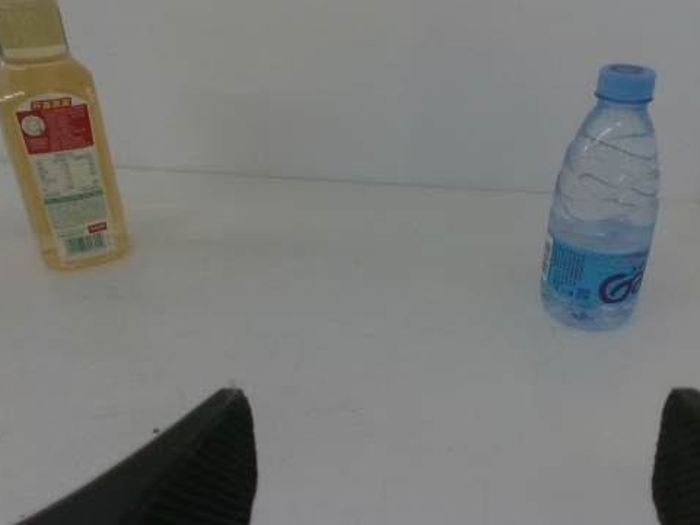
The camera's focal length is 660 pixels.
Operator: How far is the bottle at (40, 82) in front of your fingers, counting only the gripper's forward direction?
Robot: 326 millimetres.
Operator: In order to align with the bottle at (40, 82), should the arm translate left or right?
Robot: Left.
